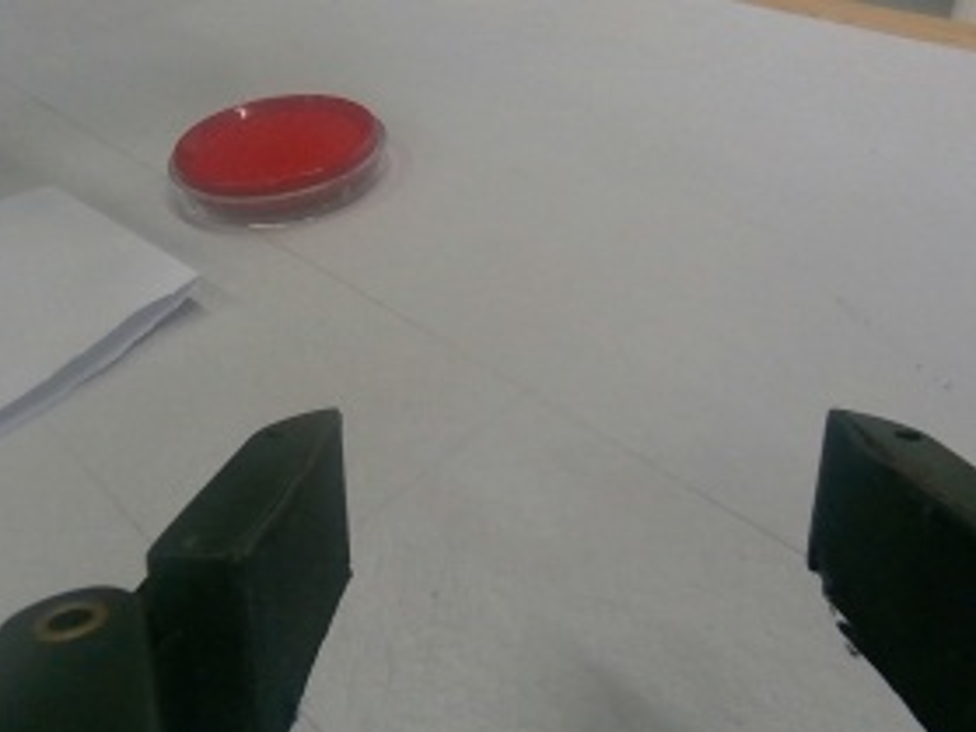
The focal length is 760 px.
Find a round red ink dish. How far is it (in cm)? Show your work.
Position in the image: (274, 162)
Edge pixels: (173, 159), (379, 159)
Apparent size = 379 - 173 = 206 px
Real size ≈ 7.5 cm
Depth = focal length × real size / apparent size = 760 × 7.5 / 206 = 27.7 cm
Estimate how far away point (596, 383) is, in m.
0.202
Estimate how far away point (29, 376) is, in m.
0.205
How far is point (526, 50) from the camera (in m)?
0.369
